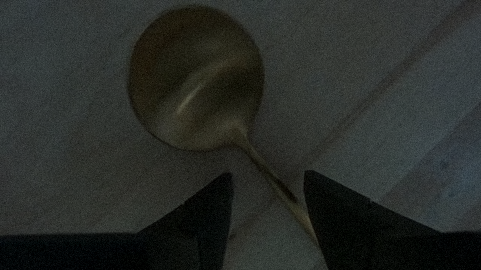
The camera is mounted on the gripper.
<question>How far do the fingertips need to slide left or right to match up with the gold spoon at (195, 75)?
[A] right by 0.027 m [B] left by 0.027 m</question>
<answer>B</answer>
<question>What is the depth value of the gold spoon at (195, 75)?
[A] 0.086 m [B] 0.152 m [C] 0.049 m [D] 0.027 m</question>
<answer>A</answer>
